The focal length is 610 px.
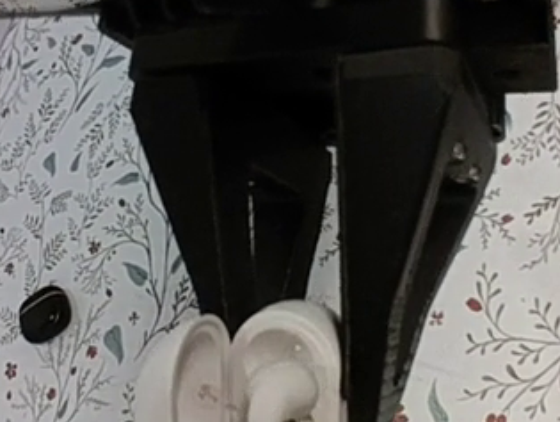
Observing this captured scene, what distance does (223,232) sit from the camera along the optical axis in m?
0.12

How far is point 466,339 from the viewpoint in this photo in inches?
14.32

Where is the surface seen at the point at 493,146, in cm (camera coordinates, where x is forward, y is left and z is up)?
(13.9, -5.1, 1.5)

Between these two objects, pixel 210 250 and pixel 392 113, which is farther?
pixel 210 250

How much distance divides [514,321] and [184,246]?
0.29 m

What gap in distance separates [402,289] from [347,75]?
4.0 centimetres

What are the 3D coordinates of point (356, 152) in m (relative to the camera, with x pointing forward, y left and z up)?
(0.105, -0.013, 0.010)

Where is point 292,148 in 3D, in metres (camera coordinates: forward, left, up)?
(0.149, -0.003, 0.015)

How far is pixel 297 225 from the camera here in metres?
0.16

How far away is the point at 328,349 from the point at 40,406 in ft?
1.48

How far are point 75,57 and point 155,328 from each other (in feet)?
1.19

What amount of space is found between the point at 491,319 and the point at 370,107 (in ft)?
0.98

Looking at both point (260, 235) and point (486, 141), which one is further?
point (260, 235)

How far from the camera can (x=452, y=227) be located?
0.14 meters

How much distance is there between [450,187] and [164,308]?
1.201 feet

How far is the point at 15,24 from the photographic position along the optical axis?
2.521 feet

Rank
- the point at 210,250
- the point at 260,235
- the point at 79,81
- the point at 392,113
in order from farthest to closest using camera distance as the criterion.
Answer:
the point at 79,81
the point at 260,235
the point at 210,250
the point at 392,113

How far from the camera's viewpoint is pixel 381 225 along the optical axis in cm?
10.6

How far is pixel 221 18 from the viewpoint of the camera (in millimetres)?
116

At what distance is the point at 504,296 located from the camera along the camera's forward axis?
365 millimetres

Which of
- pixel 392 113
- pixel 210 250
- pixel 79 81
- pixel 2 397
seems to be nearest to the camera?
pixel 392 113

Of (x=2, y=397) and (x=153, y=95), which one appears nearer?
(x=153, y=95)

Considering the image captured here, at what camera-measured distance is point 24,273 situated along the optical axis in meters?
0.55
